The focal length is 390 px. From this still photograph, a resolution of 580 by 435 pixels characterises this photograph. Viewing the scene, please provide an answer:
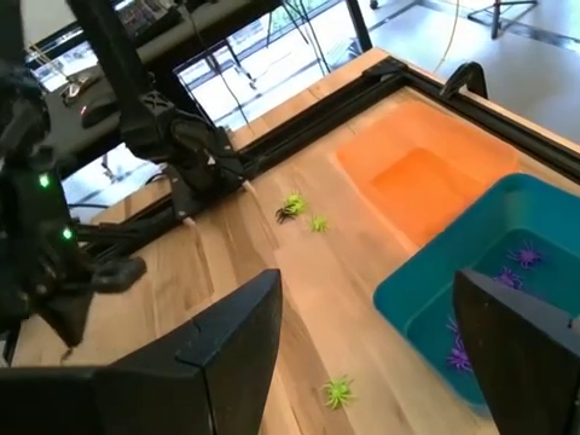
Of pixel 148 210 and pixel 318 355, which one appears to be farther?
pixel 148 210

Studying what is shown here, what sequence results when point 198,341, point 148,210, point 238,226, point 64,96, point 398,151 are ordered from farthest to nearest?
point 64,96 > point 148,210 > point 238,226 > point 398,151 > point 198,341

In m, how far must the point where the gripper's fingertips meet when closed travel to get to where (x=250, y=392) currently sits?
0.045

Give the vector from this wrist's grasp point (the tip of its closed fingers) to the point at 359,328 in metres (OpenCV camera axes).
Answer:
(0.046, 0.091, 0.276)

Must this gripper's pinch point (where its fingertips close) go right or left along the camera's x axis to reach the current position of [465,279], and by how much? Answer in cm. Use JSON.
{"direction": "right", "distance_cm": 2.0}

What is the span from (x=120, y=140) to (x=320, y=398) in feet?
2.619

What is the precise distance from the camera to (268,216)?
564mm

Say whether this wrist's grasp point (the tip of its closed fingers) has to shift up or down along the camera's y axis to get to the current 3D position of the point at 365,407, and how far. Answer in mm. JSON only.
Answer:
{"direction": "down", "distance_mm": 145}

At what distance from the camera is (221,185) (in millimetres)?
636

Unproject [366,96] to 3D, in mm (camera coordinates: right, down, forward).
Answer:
(128, -201, 638)

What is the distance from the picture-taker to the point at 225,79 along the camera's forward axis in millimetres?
3212

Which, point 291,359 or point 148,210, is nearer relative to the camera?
point 291,359

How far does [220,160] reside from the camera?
0.633m

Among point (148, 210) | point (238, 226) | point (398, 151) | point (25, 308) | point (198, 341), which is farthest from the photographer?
point (148, 210)

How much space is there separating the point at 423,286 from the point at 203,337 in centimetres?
31.7

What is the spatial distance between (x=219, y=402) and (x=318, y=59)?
3.084 m

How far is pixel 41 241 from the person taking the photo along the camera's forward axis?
385 mm

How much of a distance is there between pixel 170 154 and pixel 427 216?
1.179ft

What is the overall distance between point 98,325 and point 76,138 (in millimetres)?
550

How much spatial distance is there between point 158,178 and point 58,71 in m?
2.509

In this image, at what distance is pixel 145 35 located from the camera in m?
0.944

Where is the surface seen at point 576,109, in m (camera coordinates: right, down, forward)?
(1.220, -0.462, 1.524)

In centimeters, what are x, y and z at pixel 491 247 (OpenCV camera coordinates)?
(19.8, 2.9, 36.5)

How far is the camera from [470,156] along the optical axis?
442 millimetres

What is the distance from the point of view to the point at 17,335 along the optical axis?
0.643 metres

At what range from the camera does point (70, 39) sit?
2675 mm
